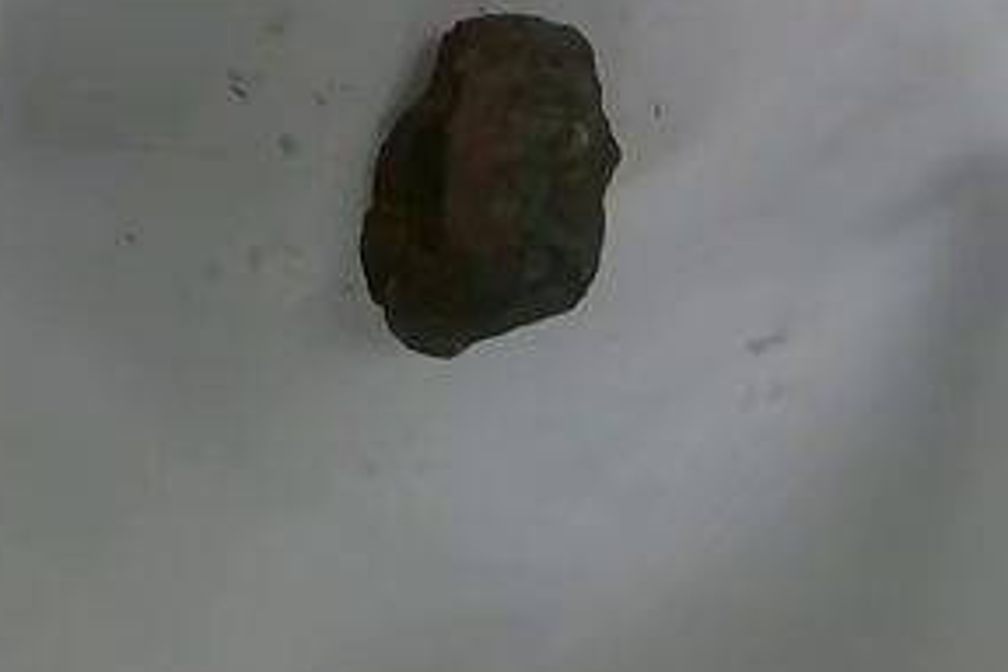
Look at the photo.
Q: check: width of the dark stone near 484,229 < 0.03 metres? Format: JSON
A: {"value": true}
